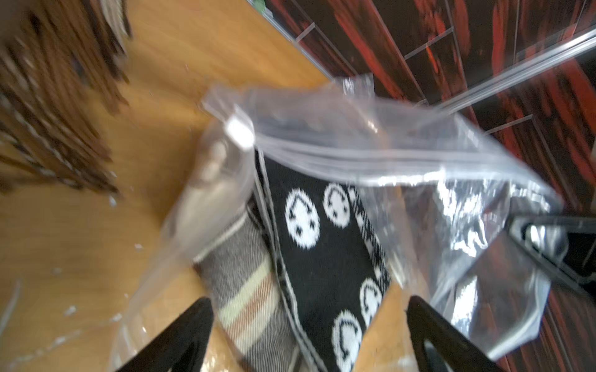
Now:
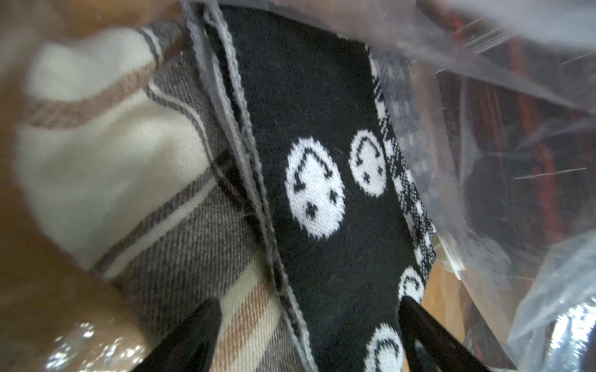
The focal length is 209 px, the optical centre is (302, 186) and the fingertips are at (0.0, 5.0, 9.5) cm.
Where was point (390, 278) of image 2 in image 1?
[353, 282]
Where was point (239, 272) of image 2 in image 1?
[258, 265]
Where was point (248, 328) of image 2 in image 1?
[261, 301]
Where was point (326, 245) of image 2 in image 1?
[308, 252]
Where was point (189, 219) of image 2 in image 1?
[238, 231]
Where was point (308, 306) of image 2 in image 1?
[296, 287]
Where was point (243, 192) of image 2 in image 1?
[260, 220]
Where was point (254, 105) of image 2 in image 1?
[271, 175]
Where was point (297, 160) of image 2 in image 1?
[291, 201]
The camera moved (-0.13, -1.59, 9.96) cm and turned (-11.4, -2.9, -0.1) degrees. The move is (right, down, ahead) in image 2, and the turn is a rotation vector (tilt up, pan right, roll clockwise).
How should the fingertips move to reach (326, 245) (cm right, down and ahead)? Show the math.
Same point in image 1: (308, 252)
Lens distortion: small, but non-square pixels can throw off triangulation
Estimated depth ≈ 14.1 cm
Right of the camera ≈ 1.6 cm
Down from the camera ≈ 3.7 cm
Offset = (right, down, depth) - fingertips = (1.6, 3.7, 14.1) - (0.0, 5.0, 9.5) = (1.6, -1.3, 4.6) cm
Is that point where the fingertips would close? no
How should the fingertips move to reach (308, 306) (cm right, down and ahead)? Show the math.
Same point in image 1: (296, 287)
Lens distortion: small
With the camera's turn undone = (296, 287) rotated by (11.4, 2.9, 0.1) degrees = (307, 240)
Parallax in y = 240 - 306 = -66 px
Pixels from centre = 240 - 186 = 54 px
Depth = (focal length * move down - pixels from centre * move ahead) / parallax = (209 * (-1.59) - 54 * 9.96) / (-66) = (-332.31 - 537.84) / (-66) = -870.15 / (-66) = 13.2 cm
Right of the camera ≈ 0.4 cm
Down from the camera ≈ 7.1 cm
Offset = (right, down, depth) - fingertips = (0.4, 7.1, 13.2) - (0.0, 5.0, 9.5) = (0.4, 2.1, 3.7) cm
Is that point where the fingertips would close? no
